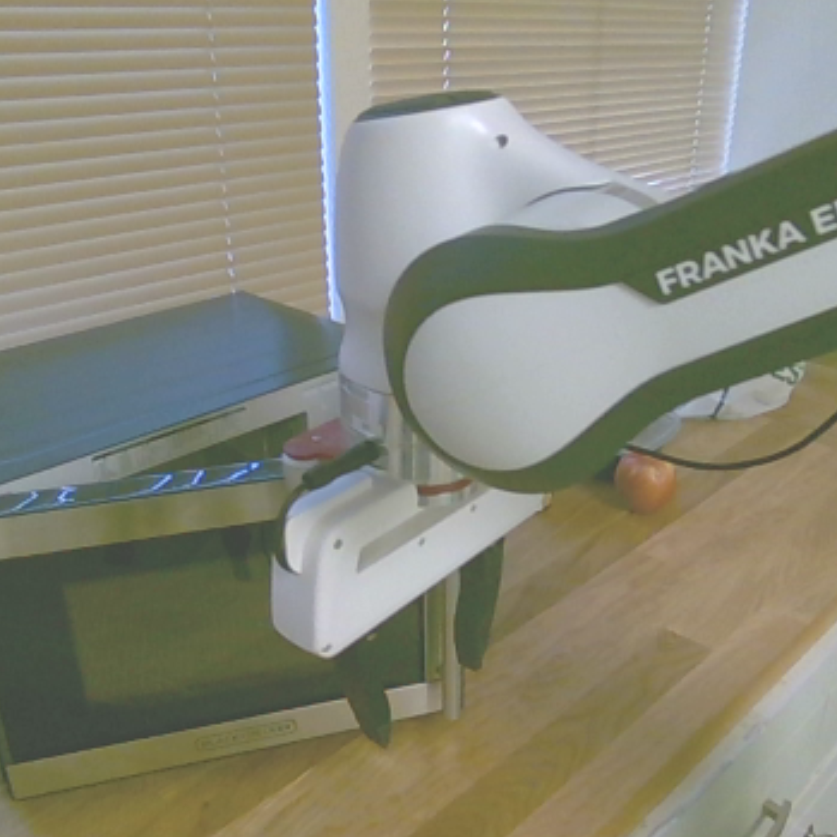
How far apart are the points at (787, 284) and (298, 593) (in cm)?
27.0
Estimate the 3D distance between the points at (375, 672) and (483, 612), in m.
0.098
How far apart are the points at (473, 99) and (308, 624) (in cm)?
25.5
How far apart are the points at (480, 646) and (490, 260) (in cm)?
33.5
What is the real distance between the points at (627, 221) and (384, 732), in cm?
31.8
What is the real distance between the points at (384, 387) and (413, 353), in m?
0.113
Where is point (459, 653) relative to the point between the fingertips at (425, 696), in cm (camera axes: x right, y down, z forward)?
2.2, -2.0, 2.8
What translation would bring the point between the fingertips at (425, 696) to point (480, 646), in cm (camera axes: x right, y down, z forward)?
3.5, -2.8, 1.2
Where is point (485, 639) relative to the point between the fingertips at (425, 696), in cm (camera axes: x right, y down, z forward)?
3.8, -3.3, 1.3
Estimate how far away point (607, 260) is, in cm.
31.0
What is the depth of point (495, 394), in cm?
32.8
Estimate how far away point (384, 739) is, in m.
0.548
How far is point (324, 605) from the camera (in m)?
0.457
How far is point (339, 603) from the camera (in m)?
0.464
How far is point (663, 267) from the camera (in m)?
0.302
